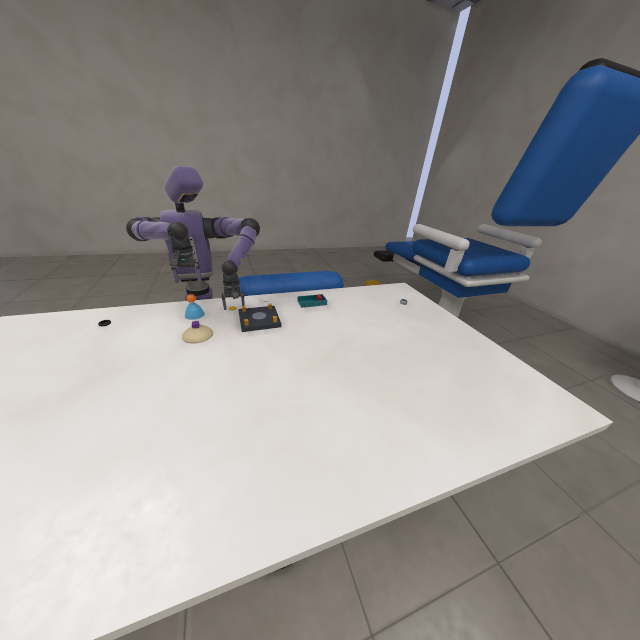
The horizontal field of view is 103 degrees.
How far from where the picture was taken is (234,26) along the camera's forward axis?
120.52 inches

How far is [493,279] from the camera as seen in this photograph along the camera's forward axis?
184.0cm

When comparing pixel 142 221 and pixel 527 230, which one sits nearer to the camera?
pixel 142 221

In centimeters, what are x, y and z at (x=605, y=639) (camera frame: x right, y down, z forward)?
(101.6, 113.7, 90.5)

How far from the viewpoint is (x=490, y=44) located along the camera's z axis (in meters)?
3.376

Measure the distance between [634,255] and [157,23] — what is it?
5533mm

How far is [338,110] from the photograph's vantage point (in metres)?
3.840

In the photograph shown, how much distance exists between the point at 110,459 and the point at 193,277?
96.5 centimetres

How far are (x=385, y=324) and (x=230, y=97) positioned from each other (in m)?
4.001

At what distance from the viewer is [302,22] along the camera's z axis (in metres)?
3.233

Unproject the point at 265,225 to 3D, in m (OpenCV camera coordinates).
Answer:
(-0.930, -1.613, 4.342)

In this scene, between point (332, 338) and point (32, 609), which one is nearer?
point (32, 609)

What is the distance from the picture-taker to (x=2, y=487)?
505mm

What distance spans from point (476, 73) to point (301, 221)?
126.37 inches

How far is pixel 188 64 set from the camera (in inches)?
121.93

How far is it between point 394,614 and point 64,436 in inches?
48.09

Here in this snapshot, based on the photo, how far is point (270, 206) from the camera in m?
4.215

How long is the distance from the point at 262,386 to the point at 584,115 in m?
1.842

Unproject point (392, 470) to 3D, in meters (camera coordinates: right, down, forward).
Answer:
(0.167, 0.347, 0.586)

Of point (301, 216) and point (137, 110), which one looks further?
point (301, 216)

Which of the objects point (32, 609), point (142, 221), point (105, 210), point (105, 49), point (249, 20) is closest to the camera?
point (32, 609)

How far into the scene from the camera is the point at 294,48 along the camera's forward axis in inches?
131.20

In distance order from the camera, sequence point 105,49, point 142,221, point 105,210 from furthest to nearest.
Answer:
point 105,210 > point 105,49 > point 142,221
